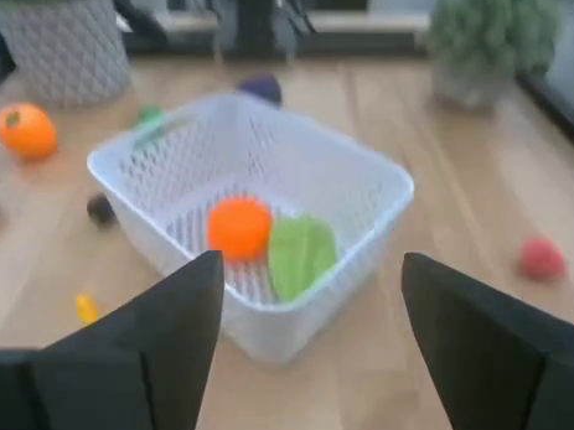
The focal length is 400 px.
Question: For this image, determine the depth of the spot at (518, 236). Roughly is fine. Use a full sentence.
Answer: The spot at (518, 236) lies at roughly 35 centimetres from the camera.

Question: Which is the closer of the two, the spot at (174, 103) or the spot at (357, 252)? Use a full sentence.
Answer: Comparing how far the spot at (174, 103) and the spot at (357, 252) are from the camera, the nearer is the spot at (357, 252).

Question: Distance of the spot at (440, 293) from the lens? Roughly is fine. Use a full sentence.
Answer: Measured from the camera, the spot at (440, 293) is 9 centimetres away.

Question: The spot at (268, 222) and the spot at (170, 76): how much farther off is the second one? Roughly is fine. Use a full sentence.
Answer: From the viewpoint, the spot at (170, 76) is farther than the spot at (268, 222) by approximately 26 centimetres.

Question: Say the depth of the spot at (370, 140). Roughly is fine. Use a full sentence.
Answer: From where the picture was taken, the spot at (370, 140) is about 46 centimetres away.

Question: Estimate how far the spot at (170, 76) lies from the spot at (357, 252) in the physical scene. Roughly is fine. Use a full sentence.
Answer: Between the spot at (357, 252) and the spot at (170, 76), the distance is 45 centimetres.

